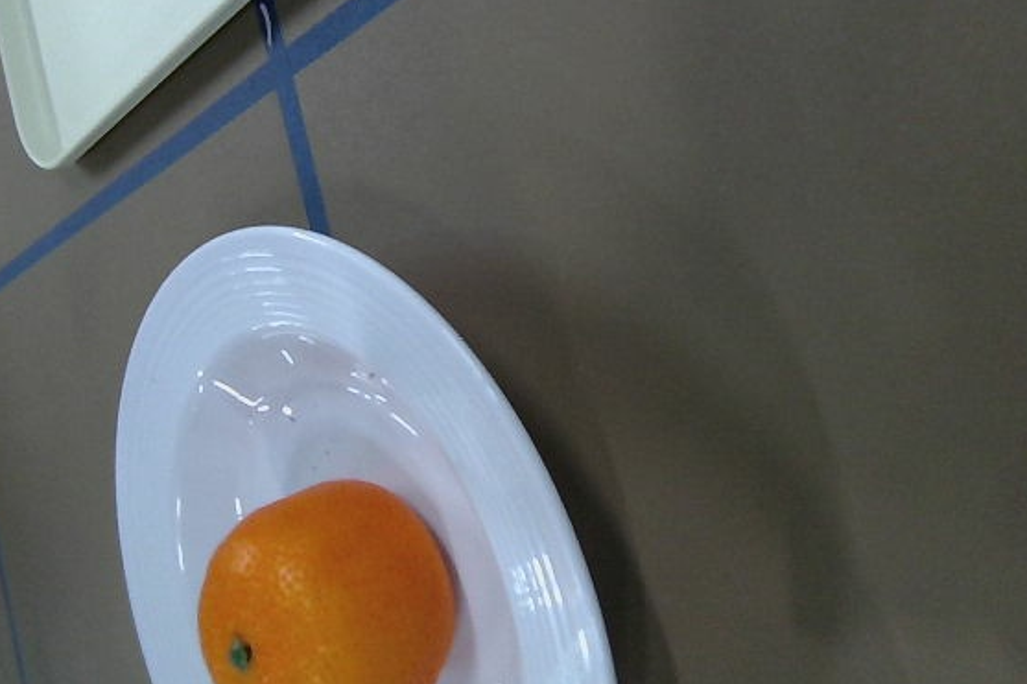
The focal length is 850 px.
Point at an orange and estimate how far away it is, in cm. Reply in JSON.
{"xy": [329, 611], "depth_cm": 21.0}
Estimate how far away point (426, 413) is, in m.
0.207
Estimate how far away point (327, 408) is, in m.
0.268
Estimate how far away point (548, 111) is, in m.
0.213
